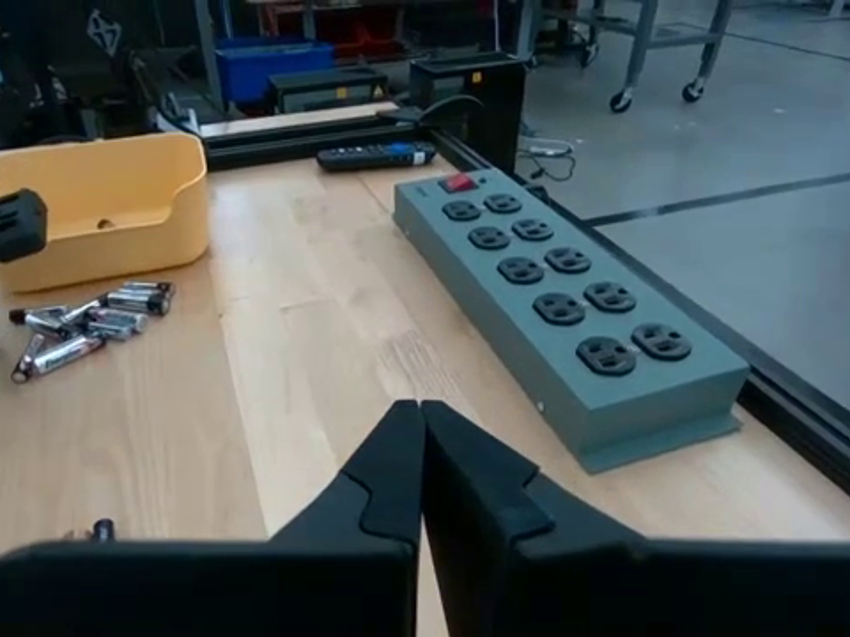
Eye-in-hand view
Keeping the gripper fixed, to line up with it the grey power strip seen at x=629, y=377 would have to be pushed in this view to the left.
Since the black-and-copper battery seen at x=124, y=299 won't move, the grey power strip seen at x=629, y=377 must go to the left in the image to meet it.
